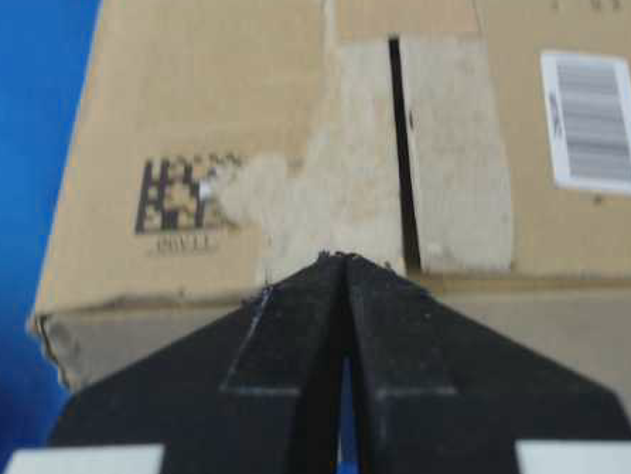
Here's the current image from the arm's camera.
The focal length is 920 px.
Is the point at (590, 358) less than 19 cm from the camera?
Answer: no
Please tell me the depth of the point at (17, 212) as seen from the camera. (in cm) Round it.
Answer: 42 cm
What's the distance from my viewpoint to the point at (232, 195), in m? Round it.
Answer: 0.27 m
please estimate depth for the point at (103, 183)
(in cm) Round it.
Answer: 28 cm
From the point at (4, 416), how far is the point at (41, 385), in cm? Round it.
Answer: 2 cm
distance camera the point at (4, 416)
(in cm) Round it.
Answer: 35 cm
